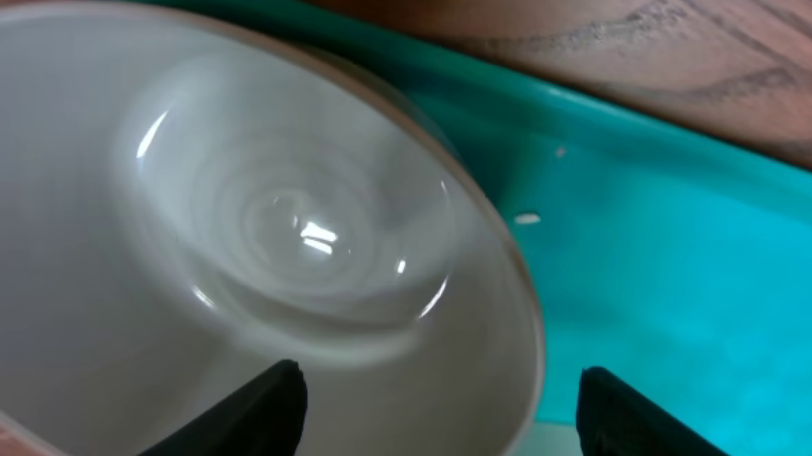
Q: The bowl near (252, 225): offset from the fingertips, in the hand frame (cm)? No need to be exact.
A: Relative to the jaws and in their own frame, the bowl is 5 cm left, 2 cm up and 4 cm forward.
